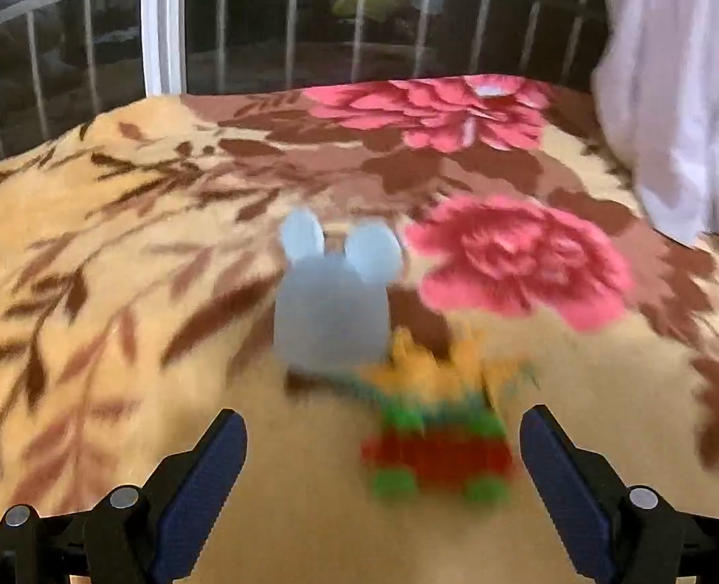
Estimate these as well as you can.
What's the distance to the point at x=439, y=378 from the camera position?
Its depth is about 0.194 meters.
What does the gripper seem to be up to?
Probably reaching for a colourful toy
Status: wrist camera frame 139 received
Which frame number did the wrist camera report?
The wrist camera reported frame 139.
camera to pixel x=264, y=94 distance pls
Close to 0.505 meters.
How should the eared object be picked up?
Gently, by its rounded body
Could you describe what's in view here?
Two gripper fingers reach over a soft, floral-patterned cover with pink blooms and brown leaves. A pale grey-blue object with two rounded ears sits near a blurry, colourful toy with a red body and green wheel-like parts. Dark window panes with bars and a pale hanging cloth are in the background.
